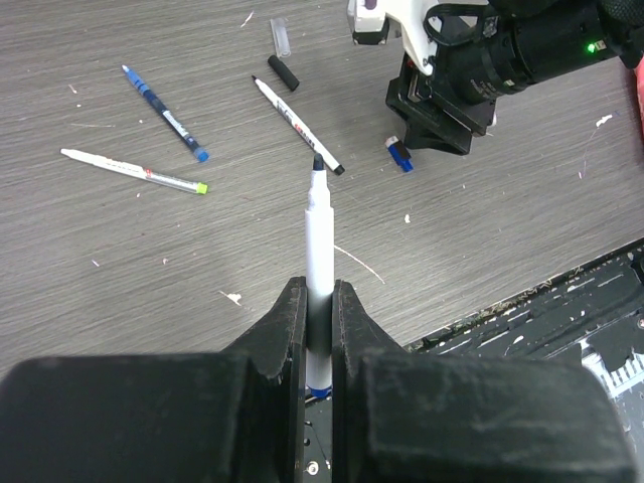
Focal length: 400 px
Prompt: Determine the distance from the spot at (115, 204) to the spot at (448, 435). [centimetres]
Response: Approx. 37.7 cm.

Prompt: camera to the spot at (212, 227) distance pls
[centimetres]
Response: Approx. 36.4 cm.

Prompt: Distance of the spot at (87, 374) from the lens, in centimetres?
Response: Approx. 3.4 cm.

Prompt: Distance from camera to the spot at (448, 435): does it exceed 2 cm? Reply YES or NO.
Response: YES.

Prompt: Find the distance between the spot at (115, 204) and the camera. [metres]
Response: Approx. 0.349 m.

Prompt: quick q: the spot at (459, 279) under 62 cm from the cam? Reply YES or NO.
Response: YES.

